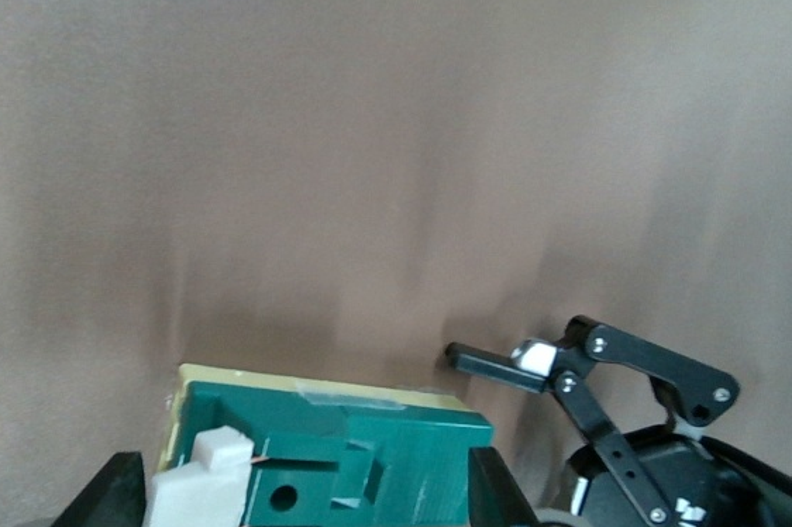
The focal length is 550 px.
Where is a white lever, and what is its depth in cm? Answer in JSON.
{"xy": [193, 503], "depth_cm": 14.6}
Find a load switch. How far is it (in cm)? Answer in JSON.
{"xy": [341, 485], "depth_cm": 18.3}
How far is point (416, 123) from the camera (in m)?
0.209
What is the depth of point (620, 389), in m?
0.281
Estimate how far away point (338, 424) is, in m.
0.176
